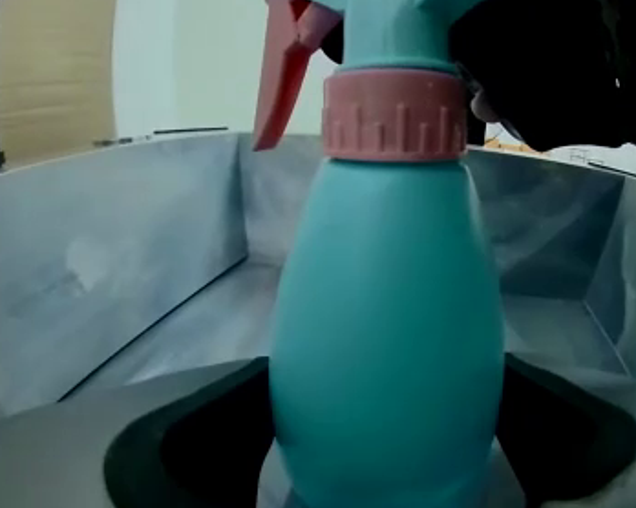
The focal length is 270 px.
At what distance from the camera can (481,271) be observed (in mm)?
67

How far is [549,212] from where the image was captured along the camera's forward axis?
16.9 cm

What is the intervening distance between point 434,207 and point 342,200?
23 millimetres

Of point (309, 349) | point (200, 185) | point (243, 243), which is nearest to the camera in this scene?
point (309, 349)

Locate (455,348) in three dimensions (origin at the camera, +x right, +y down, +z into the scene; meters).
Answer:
(0.035, 0.026, 0.066)

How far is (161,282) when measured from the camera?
0.22 m

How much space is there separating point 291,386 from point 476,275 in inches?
2.55

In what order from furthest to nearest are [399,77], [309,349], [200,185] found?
[200,185] > [309,349] > [399,77]

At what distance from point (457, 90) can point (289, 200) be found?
0.717 ft

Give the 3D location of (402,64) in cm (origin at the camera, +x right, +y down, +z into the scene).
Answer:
(1.9, -4.6, 5.6)

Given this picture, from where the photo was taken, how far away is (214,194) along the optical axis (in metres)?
0.25

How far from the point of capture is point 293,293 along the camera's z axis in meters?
0.08

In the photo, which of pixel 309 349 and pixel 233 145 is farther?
pixel 233 145

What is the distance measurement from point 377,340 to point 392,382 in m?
0.01

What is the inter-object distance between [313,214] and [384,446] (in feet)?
0.23

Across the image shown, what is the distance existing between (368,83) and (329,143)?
19mm

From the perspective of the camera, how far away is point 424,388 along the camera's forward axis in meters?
0.07

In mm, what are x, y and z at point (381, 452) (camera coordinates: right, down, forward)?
(16, 60, 73)

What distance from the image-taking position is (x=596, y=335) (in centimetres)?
14.8

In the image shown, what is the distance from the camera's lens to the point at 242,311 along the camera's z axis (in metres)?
0.24

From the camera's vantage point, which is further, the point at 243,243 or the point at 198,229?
the point at 243,243

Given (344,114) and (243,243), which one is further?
(243,243)

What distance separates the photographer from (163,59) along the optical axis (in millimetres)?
291
